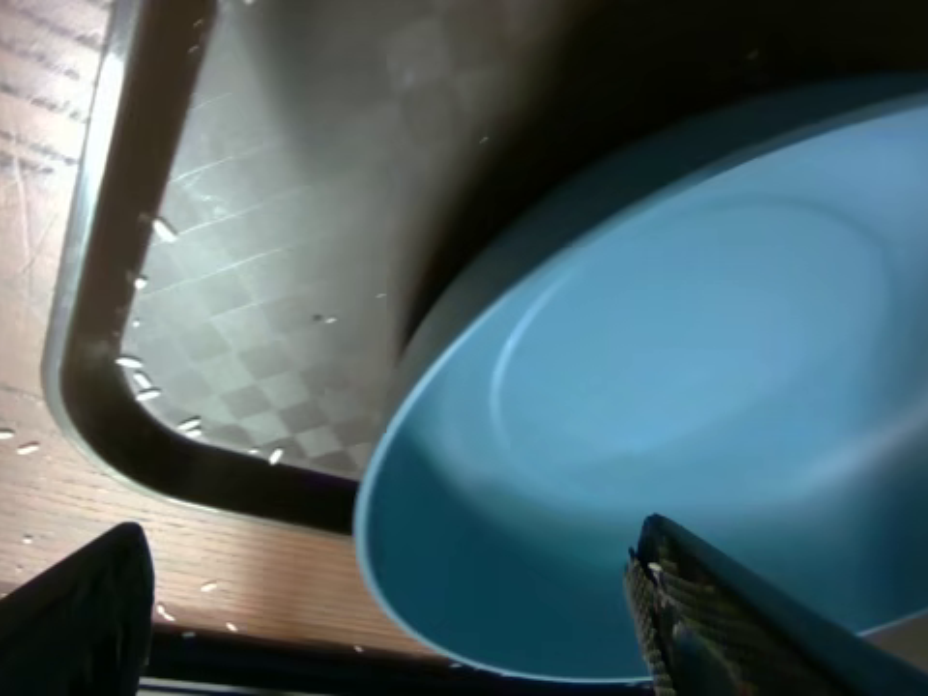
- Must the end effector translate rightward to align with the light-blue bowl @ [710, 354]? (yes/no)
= Yes.
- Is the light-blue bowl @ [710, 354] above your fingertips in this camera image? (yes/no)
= Yes.
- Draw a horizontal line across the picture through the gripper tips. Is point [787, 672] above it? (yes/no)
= No.
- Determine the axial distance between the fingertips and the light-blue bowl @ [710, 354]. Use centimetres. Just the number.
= 9.7
